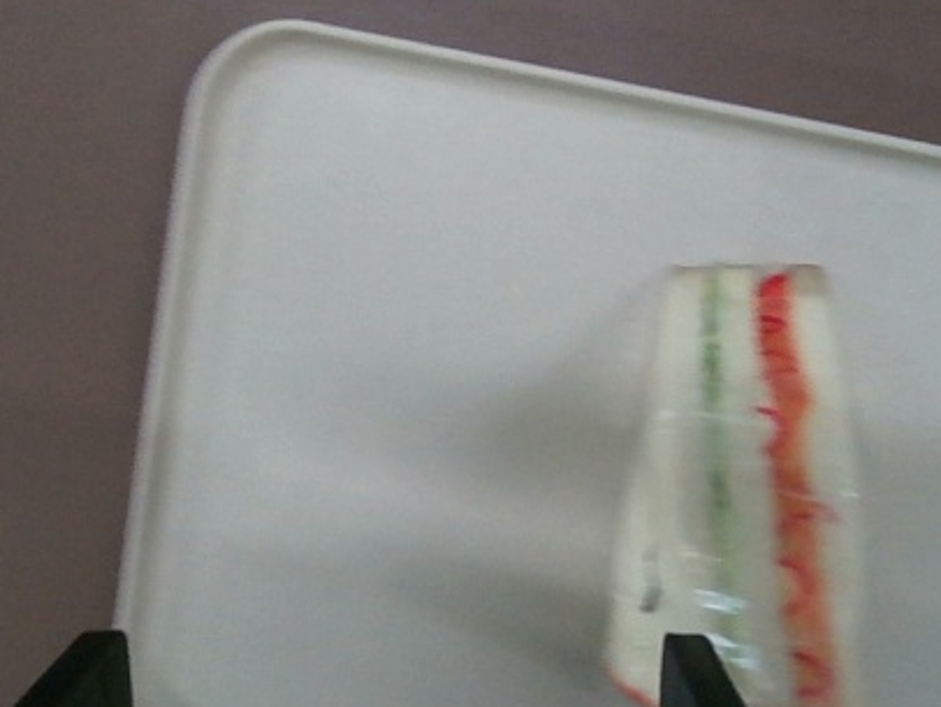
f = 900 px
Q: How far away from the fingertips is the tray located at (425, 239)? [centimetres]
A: Approx. 16.2 centimetres.
